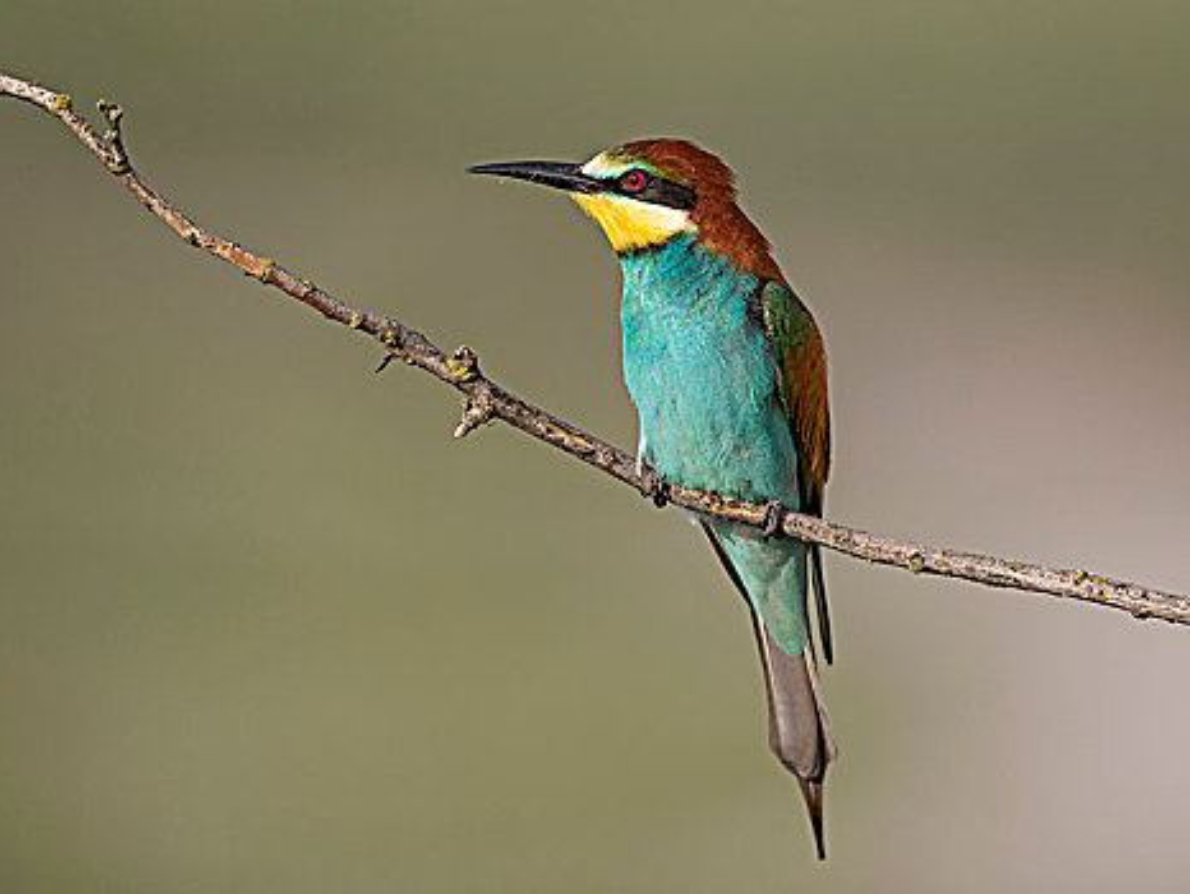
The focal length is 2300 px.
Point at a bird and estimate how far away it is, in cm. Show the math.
Location: (723, 399)
Edges: (642, 144), (826, 854)
Apparent size = √((826 - 642)² + (854 - 144)²) = 733 px
Actual size ≈ 21.2 cm
Distance from the camera = focal length · actual size / apparent size = 2300 · 21.2 / 733 = 66.5 cm
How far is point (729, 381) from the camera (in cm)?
66.3
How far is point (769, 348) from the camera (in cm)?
66.8
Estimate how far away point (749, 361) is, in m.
0.665
